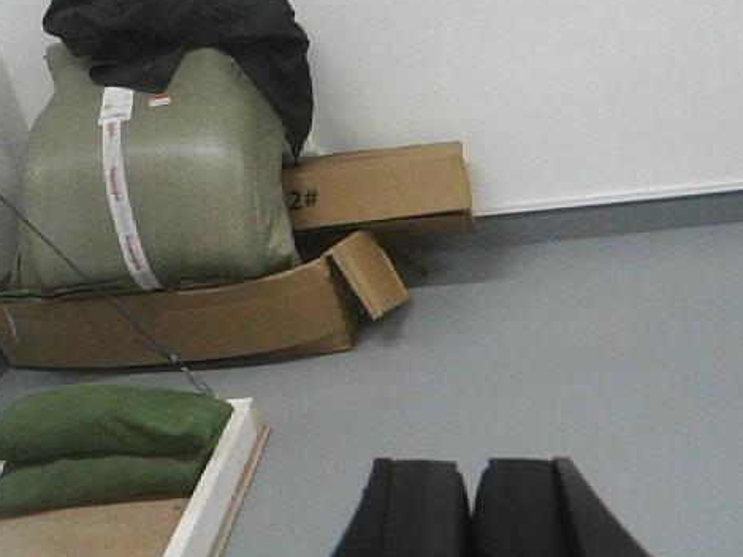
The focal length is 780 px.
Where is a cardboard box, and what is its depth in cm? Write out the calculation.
Pixel: (403, 192)
Edges: (373, 151), (382, 238)
Size in the image = √((382 - 373)² + (238 - 151)²) = 87 px
Real size ≈ 24.6 cm
Distance = focal length · real size / size in the image = 780 · 24.6 / 87 = 220.6 cm
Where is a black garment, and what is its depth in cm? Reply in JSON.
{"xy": [129, 13], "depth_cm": 182.2}
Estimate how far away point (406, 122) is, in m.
2.24
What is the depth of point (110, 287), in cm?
180.8
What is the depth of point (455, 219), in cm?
205.5
